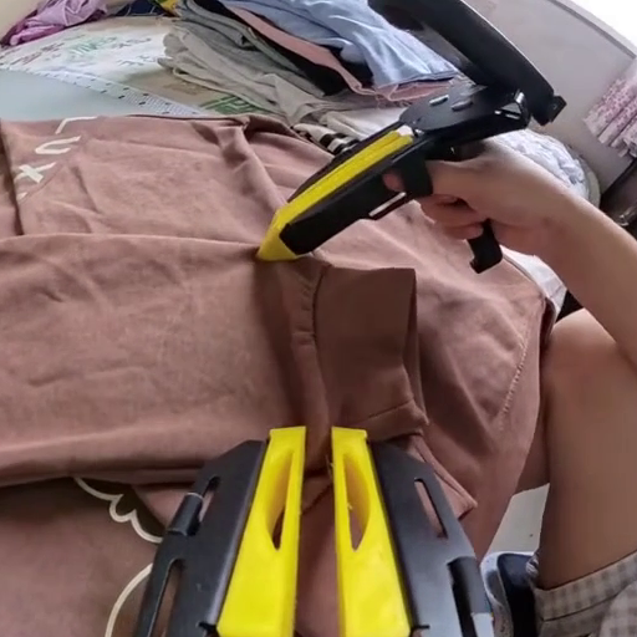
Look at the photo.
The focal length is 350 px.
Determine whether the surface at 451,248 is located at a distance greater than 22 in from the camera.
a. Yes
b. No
b
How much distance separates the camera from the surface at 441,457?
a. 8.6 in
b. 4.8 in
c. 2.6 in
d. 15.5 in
a
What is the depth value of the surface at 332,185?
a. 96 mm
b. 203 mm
b
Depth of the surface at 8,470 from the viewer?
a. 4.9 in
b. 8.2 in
a
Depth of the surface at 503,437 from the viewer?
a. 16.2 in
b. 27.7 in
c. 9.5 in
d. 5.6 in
c
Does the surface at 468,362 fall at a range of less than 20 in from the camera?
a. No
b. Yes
b
